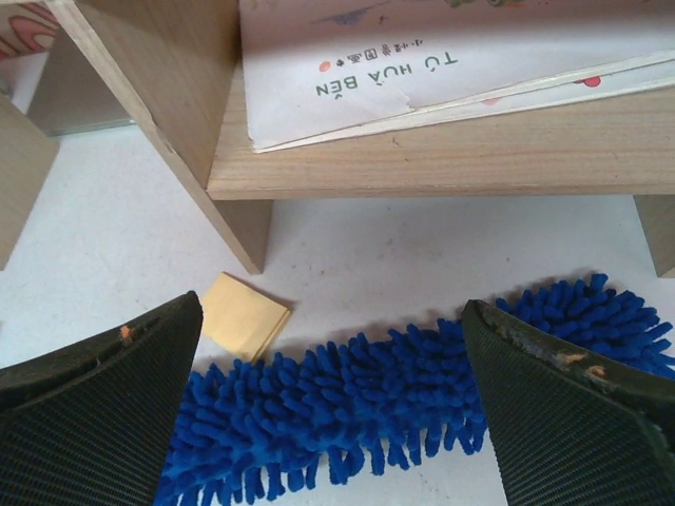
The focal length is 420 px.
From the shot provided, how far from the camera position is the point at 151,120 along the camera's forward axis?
19.4cm

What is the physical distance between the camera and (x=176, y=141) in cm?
21.6

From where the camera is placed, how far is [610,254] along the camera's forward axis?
0.327 metres

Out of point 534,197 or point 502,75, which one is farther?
point 534,197

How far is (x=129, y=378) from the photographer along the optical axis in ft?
0.322

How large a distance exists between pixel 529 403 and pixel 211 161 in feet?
0.718

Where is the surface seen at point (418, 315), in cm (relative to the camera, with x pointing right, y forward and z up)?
(6.3, 32.4, -4.5)

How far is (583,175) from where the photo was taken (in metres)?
0.222

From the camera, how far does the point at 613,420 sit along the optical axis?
7.0 cm

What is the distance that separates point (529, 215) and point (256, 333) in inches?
9.68

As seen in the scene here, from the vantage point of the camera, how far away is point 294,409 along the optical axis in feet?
0.841

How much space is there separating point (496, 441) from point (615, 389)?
0.058 metres

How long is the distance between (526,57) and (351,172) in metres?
0.120

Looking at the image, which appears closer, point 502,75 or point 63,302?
point 502,75

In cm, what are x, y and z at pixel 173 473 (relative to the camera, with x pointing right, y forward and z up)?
(-9.9, 25.2, -13.2)

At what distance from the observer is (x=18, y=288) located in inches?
14.93

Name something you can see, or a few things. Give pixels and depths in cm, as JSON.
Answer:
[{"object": "bookshelf", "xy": [443, 158], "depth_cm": 23.7}, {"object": "blue duster", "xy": [348, 406], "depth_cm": 25.7}]

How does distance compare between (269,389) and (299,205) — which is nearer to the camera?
(269,389)
